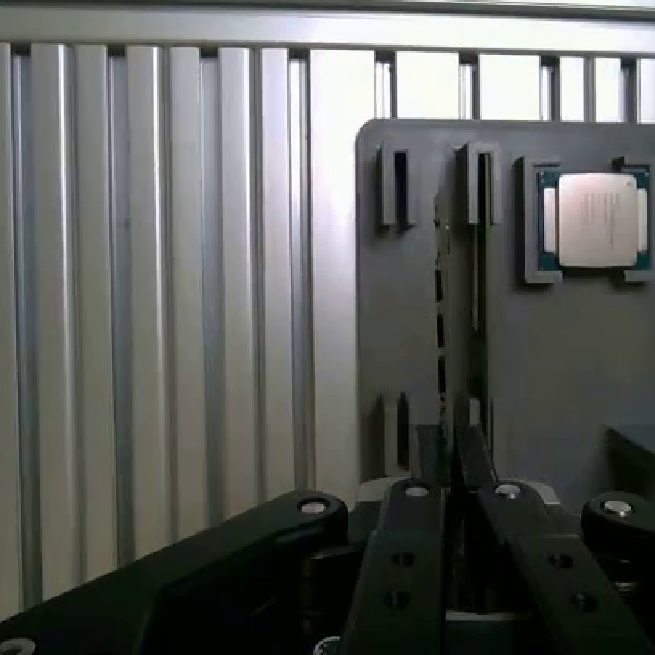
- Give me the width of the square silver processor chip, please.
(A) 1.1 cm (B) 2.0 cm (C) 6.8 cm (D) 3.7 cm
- D
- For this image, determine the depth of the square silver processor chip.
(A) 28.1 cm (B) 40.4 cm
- A
